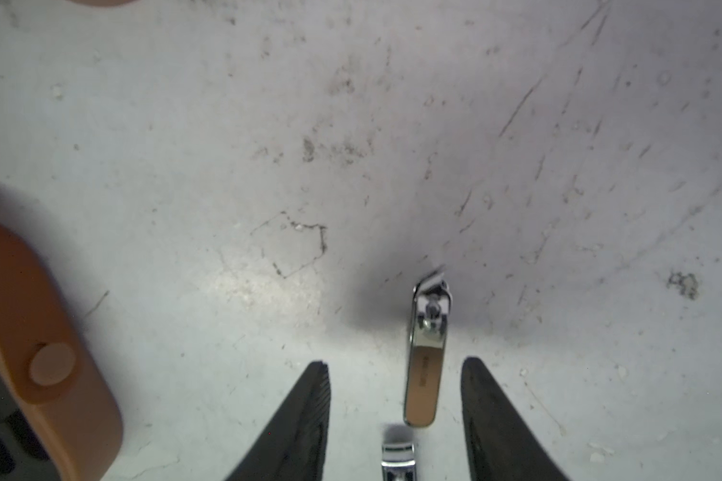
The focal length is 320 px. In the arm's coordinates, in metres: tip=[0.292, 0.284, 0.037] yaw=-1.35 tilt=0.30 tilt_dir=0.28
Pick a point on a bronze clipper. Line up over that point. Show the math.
Bronze clipper: at (421, 360)
Where the gripper would land: (396, 335)
Error right in the picture ≈ 0.008 m
Error up in the picture ≈ -0.004 m
Picture right, in the arm's axes = (cos(yaw), sin(yaw)) = (cos(-1.35), sin(-1.35)) = (0.219, -0.976)
Picture up, in the arm's axes = (-sin(yaw), cos(yaw)) = (0.976, 0.219)
Move = error right × picture right + error up × picture up = 0.008 × (0.219, -0.976) + (-0.004) × (0.976, 0.219) = (-0.002, -0.009) m
Goal = tip + move = (0.292, 0.284) + (-0.002, -0.009) = (0.290, 0.275) m
Distance to move = √((-0.002)² + (-0.009)²) = 0.009 m
Lined up before moving (within 0.02 m)? 0.009 < 0.02, so yes
